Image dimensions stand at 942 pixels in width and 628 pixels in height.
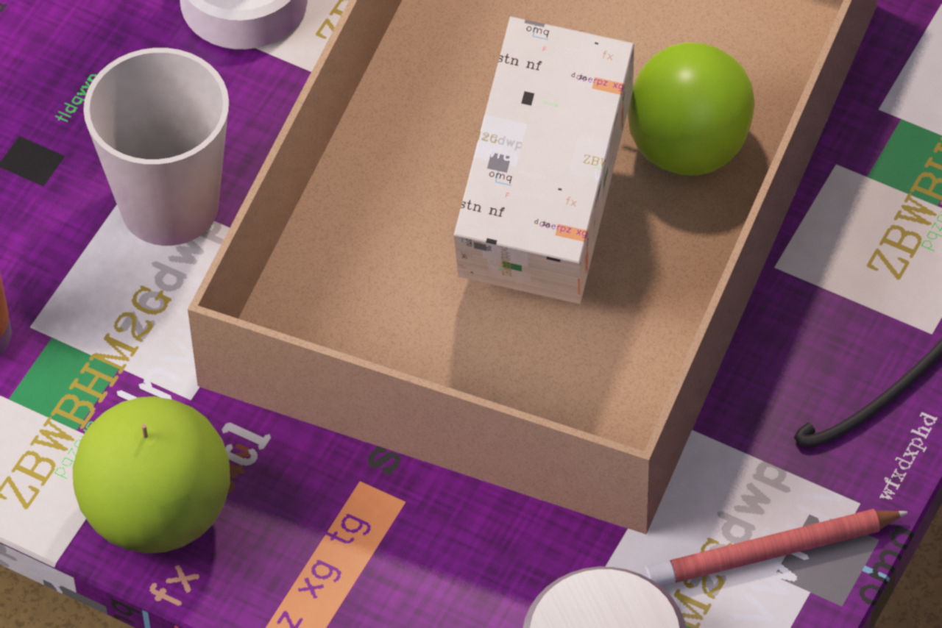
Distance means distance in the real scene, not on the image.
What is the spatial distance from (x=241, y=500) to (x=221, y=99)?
0.721 ft

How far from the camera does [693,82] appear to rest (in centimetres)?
230.8

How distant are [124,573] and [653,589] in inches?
11.08

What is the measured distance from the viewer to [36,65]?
241.8cm

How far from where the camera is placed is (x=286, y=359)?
7.331 feet

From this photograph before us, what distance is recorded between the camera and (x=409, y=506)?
2249 mm

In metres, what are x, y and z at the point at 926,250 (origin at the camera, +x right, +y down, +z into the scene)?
(0.252, -0.035, 2.335)

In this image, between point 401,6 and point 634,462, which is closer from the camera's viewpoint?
point 634,462

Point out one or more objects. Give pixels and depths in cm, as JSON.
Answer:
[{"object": "cup", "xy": [160, 141], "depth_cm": 235.6}]

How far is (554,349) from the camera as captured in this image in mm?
2300

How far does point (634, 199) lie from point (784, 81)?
11.9 centimetres

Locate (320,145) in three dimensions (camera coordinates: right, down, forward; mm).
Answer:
(-84, -95, 2365)

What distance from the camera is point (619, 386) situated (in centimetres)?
228.6

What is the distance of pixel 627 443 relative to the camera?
226.5cm

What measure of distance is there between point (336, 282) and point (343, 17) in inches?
5.81

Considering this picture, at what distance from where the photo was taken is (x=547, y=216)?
2.236 m

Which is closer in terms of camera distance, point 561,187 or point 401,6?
point 561,187
